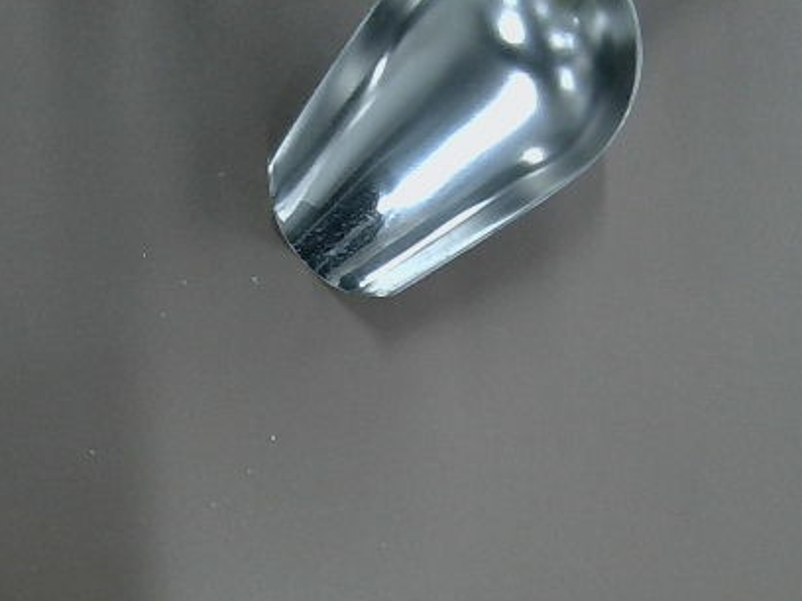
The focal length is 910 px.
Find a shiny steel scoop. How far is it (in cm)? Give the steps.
Location: (482, 87)
Endpoints: (373, 8), (581, 169)
Size in the image = sqrt((581 - 373)^2 + (169 - 8)^2) = 263 px
Physical size ≈ 9.7 cm
Depth = focal length * physical size / size in the image = 910 * 9.7 / 263 = 33.6 cm
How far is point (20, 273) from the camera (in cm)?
35.6
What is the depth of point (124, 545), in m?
0.359
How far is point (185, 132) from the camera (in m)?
0.359
